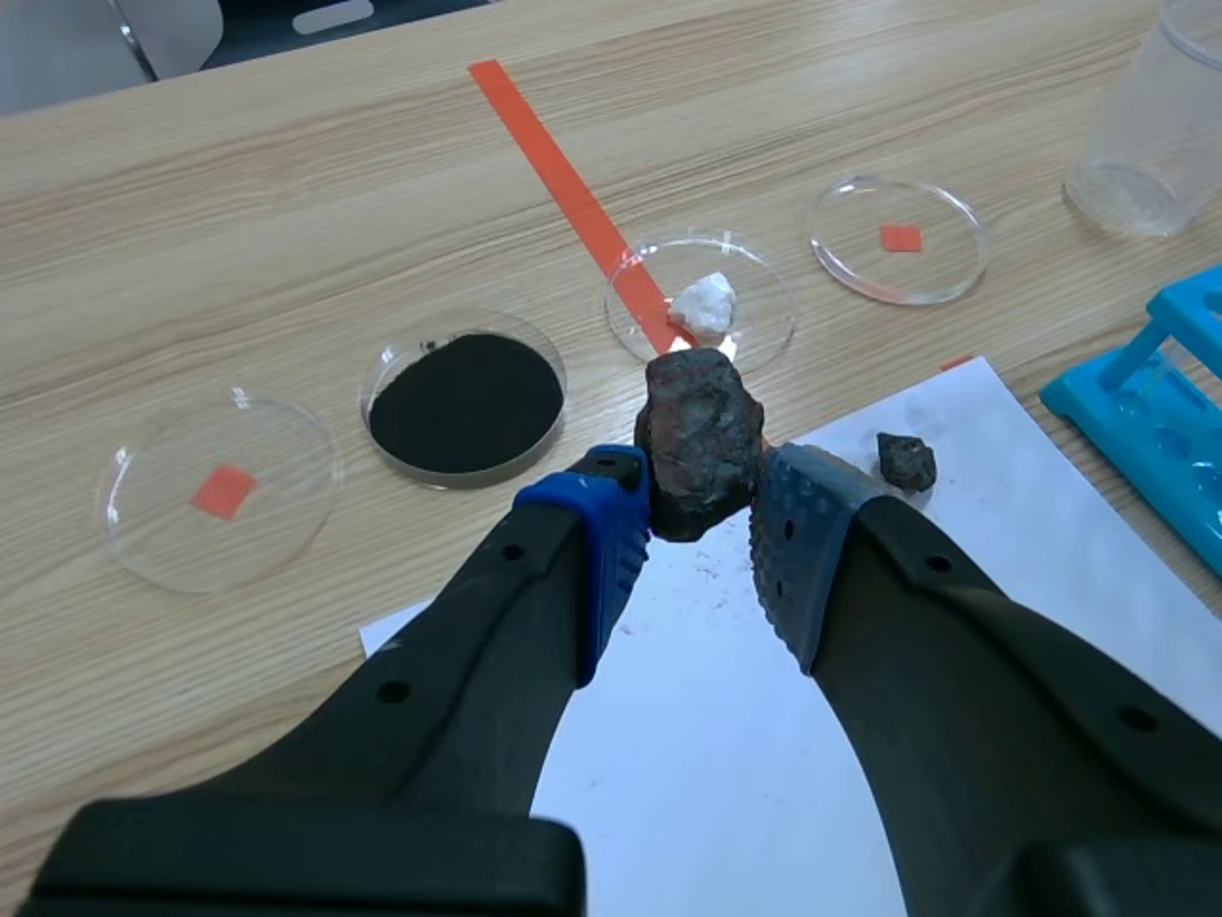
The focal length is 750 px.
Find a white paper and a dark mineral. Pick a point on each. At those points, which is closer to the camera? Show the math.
White paper: pixel (707, 778), depth ~ 25.2 cm
Dark mineral: pixel (905, 459), depth ~ 30.0 cm
Depths: 25.2 < 30.0
Closer to the camera: white paper
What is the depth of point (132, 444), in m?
0.310
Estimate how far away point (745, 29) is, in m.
0.492
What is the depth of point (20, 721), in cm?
25.3
